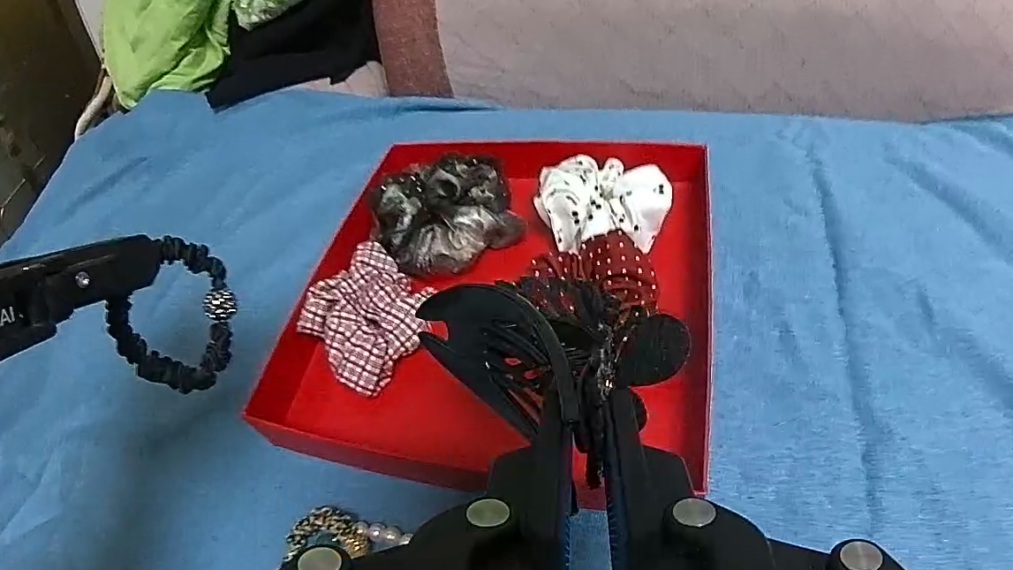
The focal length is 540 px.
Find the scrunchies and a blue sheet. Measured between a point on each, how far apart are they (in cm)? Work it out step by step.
Scrunchies: pixel (446, 210), depth ≈ 33.1 cm
Blue sheet: pixel (895, 273), depth ≈ 30.3 cm
Offset across the image ≈ 28.7 cm
Depth offset = 33.1 − 30.3 = 2.8 cm
Straight-line distance = √(offset across the image² + depth offset²) = √(28.7² + 2.8²) = 28.8 cm
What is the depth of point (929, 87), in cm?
41.6
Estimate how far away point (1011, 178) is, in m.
0.353
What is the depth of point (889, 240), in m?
0.323
